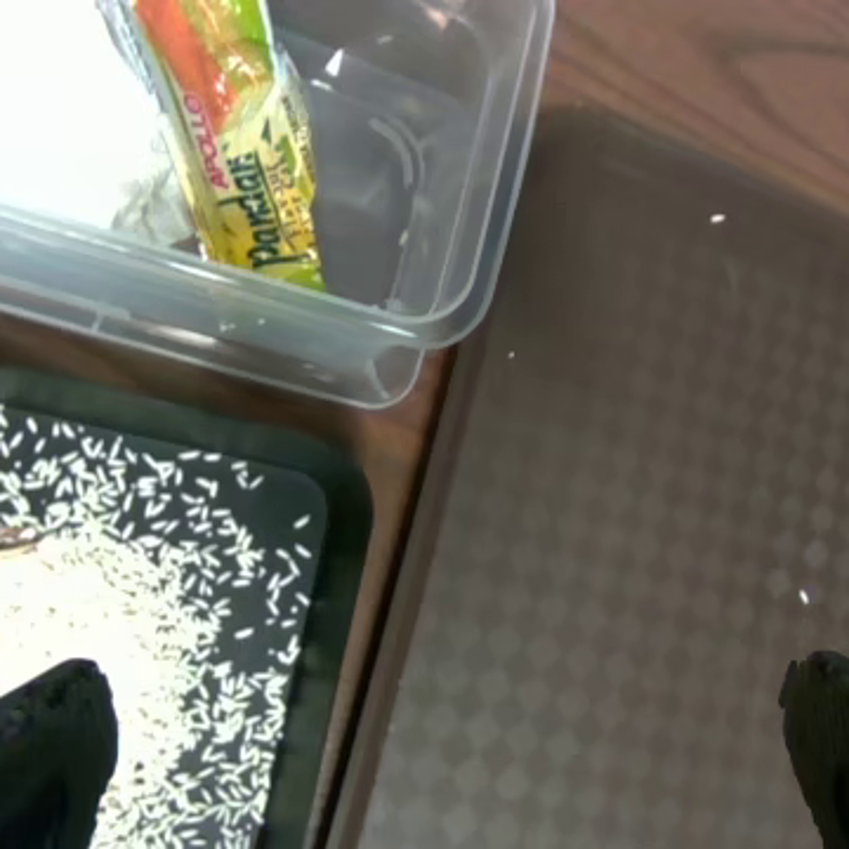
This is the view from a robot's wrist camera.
(1) Could you work out how far sideways the hand must move to line up with the white tissue paper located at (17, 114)? Tell me briefly.
Solution: Something like 150 mm to the left.
(2) How distant is the snack wrapper located at (215, 67) from the gripper fingertips? Tell me briefly.
Solution: Close to 241 mm.
(3) What is the projected distance from the fingertips to the white tissue paper along the approach direction? Tell me briefly.
Solution: 217 mm along the approach axis.
